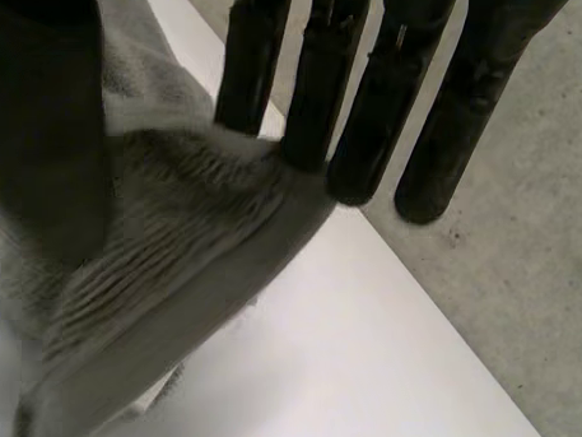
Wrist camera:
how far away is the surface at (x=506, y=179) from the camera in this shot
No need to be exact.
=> Around 24in.
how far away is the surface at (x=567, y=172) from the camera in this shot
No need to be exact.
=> Around 23in.
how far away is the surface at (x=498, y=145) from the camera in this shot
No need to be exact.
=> Around 25in.
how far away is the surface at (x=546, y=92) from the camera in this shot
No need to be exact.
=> Around 24in.
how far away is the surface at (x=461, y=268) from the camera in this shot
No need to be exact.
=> Around 25in.
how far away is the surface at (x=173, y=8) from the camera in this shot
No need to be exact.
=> Around 29in.
